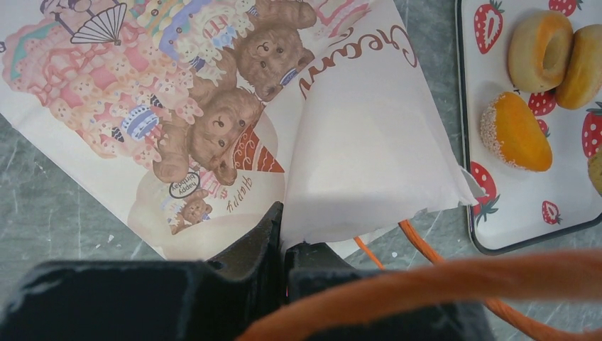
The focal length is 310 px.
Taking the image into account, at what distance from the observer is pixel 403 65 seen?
0.529 ft

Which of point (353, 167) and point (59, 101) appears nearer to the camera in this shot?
point (353, 167)

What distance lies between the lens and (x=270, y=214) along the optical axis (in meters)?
0.127

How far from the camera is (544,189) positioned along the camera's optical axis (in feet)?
1.423

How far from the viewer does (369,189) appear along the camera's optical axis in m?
0.139

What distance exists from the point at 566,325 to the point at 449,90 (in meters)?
0.423

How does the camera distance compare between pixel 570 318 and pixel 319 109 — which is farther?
pixel 570 318

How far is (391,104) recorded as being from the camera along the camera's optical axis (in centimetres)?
15.3

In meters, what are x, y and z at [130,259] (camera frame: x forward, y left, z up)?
(0.291, 0.163, -0.084)

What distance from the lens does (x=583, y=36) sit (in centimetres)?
35.9

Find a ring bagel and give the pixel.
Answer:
(541, 40)

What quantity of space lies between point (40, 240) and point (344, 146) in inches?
11.48

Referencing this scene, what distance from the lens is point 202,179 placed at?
0.287 m

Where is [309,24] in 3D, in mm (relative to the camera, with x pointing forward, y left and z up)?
(310, -10, 150)

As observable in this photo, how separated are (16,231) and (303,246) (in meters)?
0.303

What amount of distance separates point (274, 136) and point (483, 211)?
30.5cm

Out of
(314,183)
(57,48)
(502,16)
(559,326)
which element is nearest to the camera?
(314,183)

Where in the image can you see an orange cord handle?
[426,284]

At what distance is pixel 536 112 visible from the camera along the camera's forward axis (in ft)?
1.369

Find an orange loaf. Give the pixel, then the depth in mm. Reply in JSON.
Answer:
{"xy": [516, 132], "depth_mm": 344}
